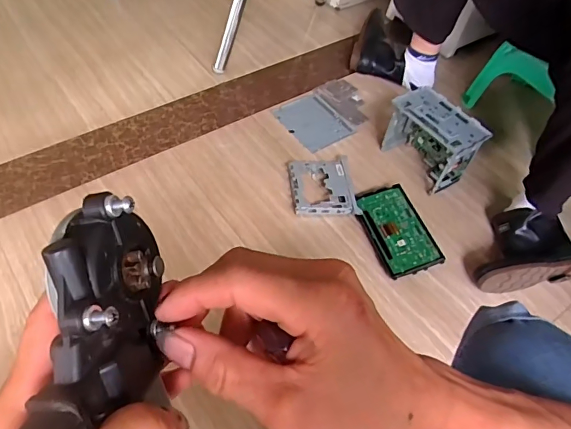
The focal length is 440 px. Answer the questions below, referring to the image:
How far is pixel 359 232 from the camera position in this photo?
3.121ft

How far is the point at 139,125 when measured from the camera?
1064 millimetres

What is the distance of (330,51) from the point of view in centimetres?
129.1

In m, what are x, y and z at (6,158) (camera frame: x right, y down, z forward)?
(-0.638, -0.127, 0.954)

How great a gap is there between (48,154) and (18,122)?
0.14m

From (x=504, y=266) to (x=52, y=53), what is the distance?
1209mm

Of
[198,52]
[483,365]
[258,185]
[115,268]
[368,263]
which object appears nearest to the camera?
[115,268]

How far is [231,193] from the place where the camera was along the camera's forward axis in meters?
0.99

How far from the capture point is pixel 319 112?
3.787 ft

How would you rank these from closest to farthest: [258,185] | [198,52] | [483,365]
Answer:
1. [483,365]
2. [258,185]
3. [198,52]

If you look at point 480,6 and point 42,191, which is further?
point 480,6

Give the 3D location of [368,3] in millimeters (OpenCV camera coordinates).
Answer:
(261, -672, 1414)

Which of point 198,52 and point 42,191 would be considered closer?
point 42,191

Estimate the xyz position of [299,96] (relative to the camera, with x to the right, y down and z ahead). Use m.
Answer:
(0.036, -0.320, 1.187)

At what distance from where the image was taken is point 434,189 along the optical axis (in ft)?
3.32

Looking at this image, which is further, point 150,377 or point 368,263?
point 368,263

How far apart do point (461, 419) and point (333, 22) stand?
53.77 inches

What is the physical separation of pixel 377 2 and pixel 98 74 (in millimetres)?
880

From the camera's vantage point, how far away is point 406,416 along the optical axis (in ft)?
0.68

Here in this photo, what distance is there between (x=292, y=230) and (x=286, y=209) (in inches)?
2.15

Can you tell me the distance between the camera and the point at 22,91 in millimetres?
1064

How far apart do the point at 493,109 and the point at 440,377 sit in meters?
1.23

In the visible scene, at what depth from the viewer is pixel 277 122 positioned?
112.1 cm
